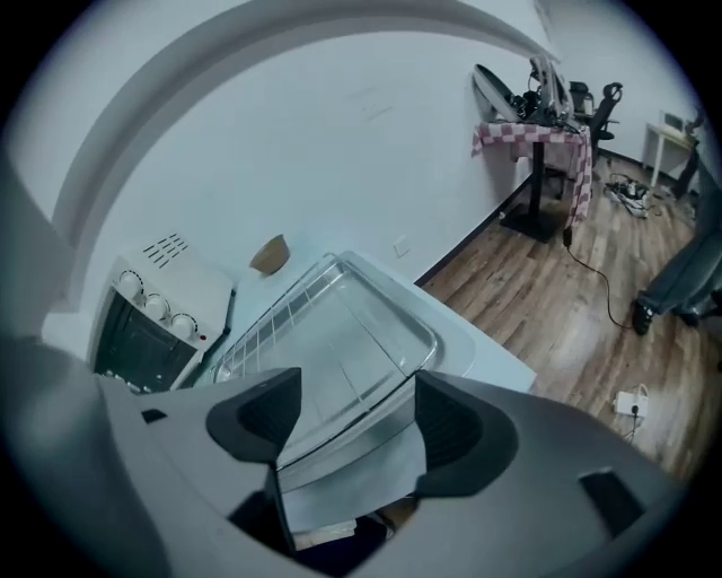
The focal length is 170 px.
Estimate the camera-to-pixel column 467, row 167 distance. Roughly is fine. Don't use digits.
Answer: seven hundred thirty-one millimetres
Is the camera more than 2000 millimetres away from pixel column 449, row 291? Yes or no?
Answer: no
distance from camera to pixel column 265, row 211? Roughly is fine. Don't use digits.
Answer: five hundred three millimetres
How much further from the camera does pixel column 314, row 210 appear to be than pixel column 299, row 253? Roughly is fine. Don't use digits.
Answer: one hundred fifty-one millimetres
